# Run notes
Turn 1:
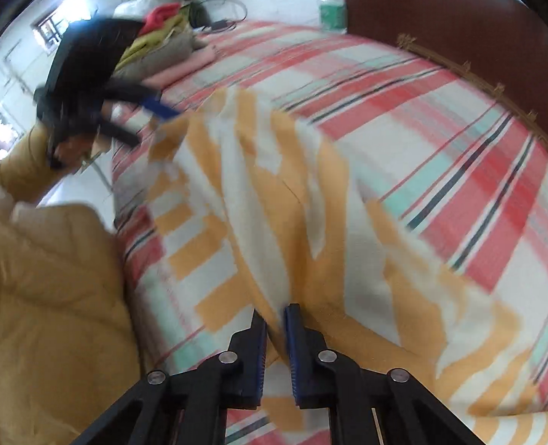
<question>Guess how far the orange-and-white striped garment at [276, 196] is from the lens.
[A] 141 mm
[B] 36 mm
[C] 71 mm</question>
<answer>[A] 141 mm</answer>
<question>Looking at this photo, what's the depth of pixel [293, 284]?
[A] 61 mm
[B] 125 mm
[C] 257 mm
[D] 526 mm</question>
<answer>[B] 125 mm</answer>
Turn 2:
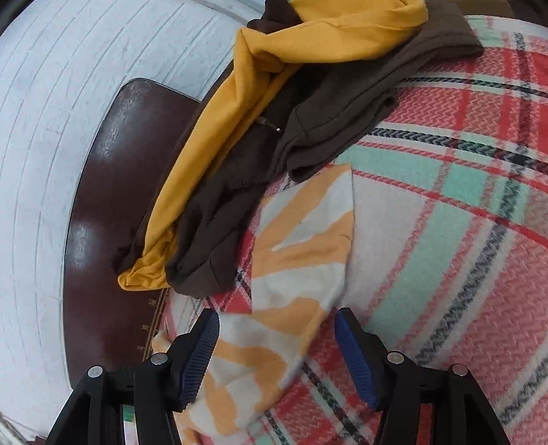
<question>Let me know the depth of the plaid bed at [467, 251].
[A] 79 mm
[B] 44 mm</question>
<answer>[A] 79 mm</answer>
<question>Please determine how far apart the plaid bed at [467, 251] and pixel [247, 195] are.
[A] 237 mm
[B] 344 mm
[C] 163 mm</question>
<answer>[C] 163 mm</answer>
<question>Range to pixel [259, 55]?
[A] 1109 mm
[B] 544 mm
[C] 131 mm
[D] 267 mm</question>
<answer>[C] 131 mm</answer>
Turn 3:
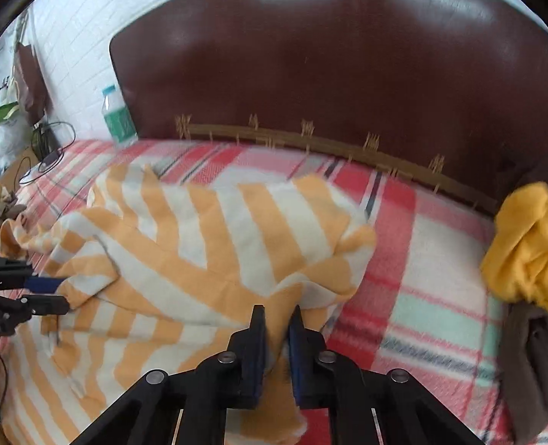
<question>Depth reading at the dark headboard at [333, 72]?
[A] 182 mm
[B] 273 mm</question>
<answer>[A] 182 mm</answer>
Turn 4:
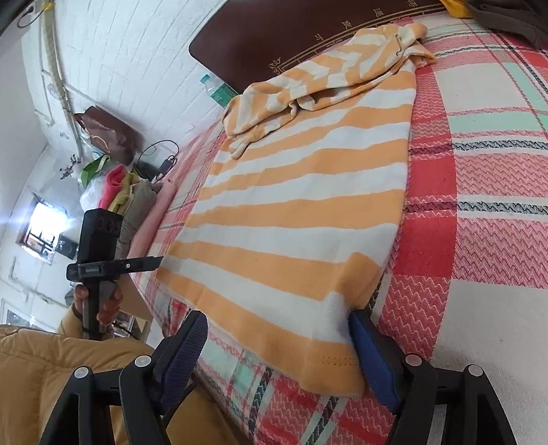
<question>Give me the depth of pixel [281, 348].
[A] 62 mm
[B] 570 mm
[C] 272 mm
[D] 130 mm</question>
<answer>[D] 130 mm</answer>
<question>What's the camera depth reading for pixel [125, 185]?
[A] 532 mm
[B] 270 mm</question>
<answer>[A] 532 mm</answer>
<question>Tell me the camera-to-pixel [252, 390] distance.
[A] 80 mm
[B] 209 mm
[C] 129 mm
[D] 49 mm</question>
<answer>[C] 129 mm</answer>
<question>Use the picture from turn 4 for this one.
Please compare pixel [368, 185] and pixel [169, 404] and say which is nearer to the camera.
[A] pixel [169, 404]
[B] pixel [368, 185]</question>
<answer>[A] pixel [169, 404]</answer>
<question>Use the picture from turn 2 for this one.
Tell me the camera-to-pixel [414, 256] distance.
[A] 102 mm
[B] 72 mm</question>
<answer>[A] 102 mm</answer>
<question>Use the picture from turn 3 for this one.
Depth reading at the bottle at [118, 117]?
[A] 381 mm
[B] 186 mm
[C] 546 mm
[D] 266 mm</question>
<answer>[A] 381 mm</answer>
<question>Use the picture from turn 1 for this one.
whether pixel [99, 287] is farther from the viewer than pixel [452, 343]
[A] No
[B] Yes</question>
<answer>[B] Yes</answer>
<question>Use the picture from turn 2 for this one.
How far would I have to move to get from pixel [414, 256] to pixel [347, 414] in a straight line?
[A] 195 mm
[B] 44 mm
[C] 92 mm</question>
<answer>[C] 92 mm</answer>
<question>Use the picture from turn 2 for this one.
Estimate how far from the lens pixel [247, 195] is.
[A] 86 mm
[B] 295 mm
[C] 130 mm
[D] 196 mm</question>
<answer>[D] 196 mm</answer>
